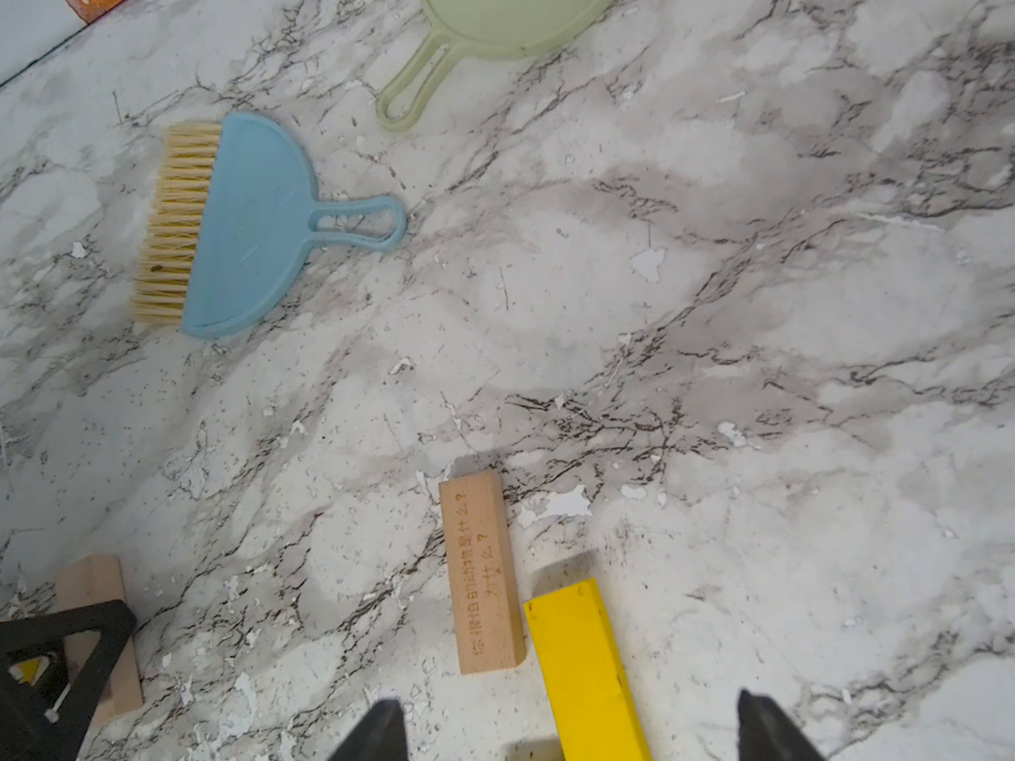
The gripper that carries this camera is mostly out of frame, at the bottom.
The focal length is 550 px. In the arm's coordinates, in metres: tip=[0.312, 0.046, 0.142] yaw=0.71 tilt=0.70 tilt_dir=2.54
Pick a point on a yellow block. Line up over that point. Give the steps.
Yellow block: at (583, 678)
Going straight down, the gripper lands at: (632, 625)
Offset right in the picture ≈ -0.018 m
Offset up in the picture ≈ -0.018 m
Picture right, in the arm's axes = (cos(yaw), sin(yaw)) = (cos(0.71), sin(0.71)) = (0.758, 0.652)
Picture up, in the arm's axes = (-sin(yaw), cos(yaw)) = (-0.652, 0.758)
Move = offset right * picture right + offset up * picture up = -0.018 * (0.758, 0.652) + (-0.018) * (-0.652, 0.758) = (-0.002, -0.025) m
Target = tip + move = (0.312, 0.046) + (-0.002, -0.025) = (0.310, 0.021) m
Length of the move = sqrt((-0.002)^2 + (-0.025)^2) = 0.025 m
Lined up to begin with (within 0.02 m)? 0.025 >= 0.02, so no
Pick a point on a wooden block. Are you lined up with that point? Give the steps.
Wooden block: at (491, 638)
Going straight down, the gripper lands at: (632, 625)
Offset right in the picture ≈ -0.056 m
Offset up in the picture ≈ -0.006 m
Picture right, in the arm's axes = (cos(yaw), sin(yaw)) = (cos(0.71), sin(0.71)) = (0.758, 0.652)
Picture up, in the arm's axes = (-sin(yaw), cos(yaw)) = (-0.652, 0.758)
Move = offset right * picture right + offset up * picture up = -0.056 * (0.758, 0.652) + (-0.006) * (-0.652, 0.758) = (-0.039, -0.041) m
Target = tip + move = (0.312, 0.046) + (-0.039, -0.041) = (0.273, 0.005) m
Length of the move = sqrt((-0.039)^2 + (-0.041)^2) = 0.057 m
Lined up (within 0.02 m)? 0.057 >= 0.02, so no
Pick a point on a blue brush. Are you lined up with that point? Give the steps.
Blue brush: at (235, 233)
Going straight down, the gripper lands at: (632, 625)
Offset right in the picture ≈ -0.208 m
Offset up in the picture ≈ 0.183 m
Picture right, in the arm's axes = (cos(yaw), sin(yaw)) = (cos(0.71), sin(0.71)) = (0.758, 0.652)
Picture up, in the arm's axes = (-sin(yaw), cos(yaw)) = (-0.652, 0.758)
Move = offset right * picture right + offset up * picture up = -0.208 * (0.758, 0.652) + 0.183 * (-0.652, 0.758) = (-0.277, 0.003) m
Target = tip + move = (0.312, 0.046) + (-0.277, 0.003) = (0.035, 0.049) m
Length of the move = sqrt((-0.277)^2 + 0.003^2) = 0.277 m
Lined up (within 0.02 m)? 0.277 >= 0.02, so no
